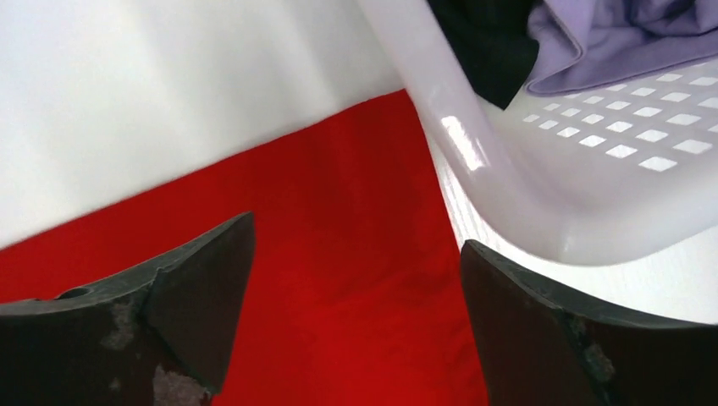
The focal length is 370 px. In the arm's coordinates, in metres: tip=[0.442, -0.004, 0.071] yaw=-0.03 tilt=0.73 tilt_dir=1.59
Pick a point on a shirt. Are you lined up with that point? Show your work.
Shirt: pixel (356, 279)
Spot straight below the gripper: (359, 218)
Offset right in the image ~ -0.002 m
Offset up in the image ~ -0.037 m
Image right, in the arm's axes = (cos(yaw), sin(yaw)) = (cos(-0.03), sin(-0.03)) = (1.000, -0.030)
Image up, in the arm's axes = (-sin(yaw), cos(yaw)) = (0.030, 1.000)
Move = offset right * image right + offset up * image up = -0.002 * (1.000, -0.030) + (-0.037) * (0.030, 1.000) = (-0.003, -0.037) m
New position = tip + move = (0.442, -0.004) + (-0.003, -0.037) = (0.439, -0.041) m
Length of the move = sqrt((-0.003)**2 + (-0.037)**2) = 0.037 m
Lined up (within 0.02 m)? 0.037 >= 0.02, so no
